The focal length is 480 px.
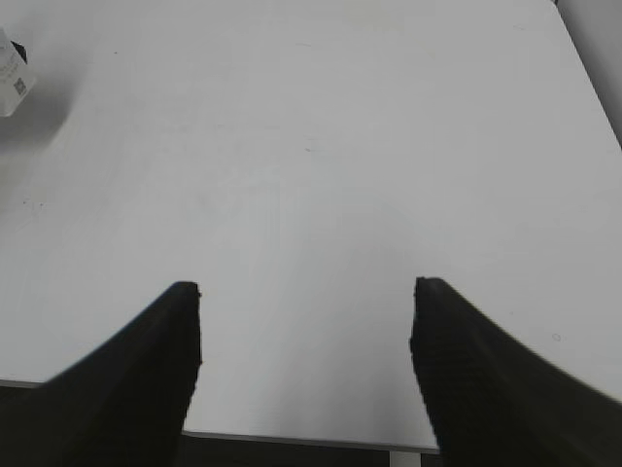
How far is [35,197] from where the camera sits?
41.5 centimetres

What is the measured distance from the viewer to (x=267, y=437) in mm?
297

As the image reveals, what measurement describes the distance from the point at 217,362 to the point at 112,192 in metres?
0.189

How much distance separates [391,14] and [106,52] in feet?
1.074

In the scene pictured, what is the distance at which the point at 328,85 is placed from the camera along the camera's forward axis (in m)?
0.501

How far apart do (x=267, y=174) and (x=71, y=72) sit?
25.7 cm

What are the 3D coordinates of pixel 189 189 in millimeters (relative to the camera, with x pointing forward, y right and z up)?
(420, -109, 23)

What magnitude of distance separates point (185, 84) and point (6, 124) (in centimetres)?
17.3

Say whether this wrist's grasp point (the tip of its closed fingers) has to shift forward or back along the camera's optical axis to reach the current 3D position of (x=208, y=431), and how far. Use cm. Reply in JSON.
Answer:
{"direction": "forward", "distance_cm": 17.9}

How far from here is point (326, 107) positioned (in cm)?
48.2

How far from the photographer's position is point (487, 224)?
1.312 ft

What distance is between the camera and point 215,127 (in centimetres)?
46.4

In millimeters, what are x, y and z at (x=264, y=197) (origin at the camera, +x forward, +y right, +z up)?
(414, -42, 15)

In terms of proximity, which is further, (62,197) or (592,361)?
(62,197)

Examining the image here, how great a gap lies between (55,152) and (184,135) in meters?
0.117

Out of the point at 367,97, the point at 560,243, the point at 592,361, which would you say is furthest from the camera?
the point at 367,97

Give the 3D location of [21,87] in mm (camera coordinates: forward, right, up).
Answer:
(402, -243, 107)

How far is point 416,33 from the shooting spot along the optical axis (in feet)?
1.796

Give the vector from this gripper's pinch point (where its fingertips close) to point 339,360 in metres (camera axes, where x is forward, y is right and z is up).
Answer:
(0.206, 0.019, -0.074)

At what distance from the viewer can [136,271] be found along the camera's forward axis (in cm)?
36.9

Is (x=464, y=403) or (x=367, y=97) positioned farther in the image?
(x=367, y=97)

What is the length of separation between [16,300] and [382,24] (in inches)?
18.13

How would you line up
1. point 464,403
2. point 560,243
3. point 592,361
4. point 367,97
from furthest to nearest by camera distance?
1. point 367,97
2. point 560,243
3. point 592,361
4. point 464,403

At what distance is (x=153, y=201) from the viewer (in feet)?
1.355

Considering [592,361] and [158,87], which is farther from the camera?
[158,87]

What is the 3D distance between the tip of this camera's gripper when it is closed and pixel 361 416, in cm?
21.5

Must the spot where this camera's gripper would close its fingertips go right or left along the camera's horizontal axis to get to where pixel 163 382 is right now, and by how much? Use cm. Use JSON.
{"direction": "left", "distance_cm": 2.8}
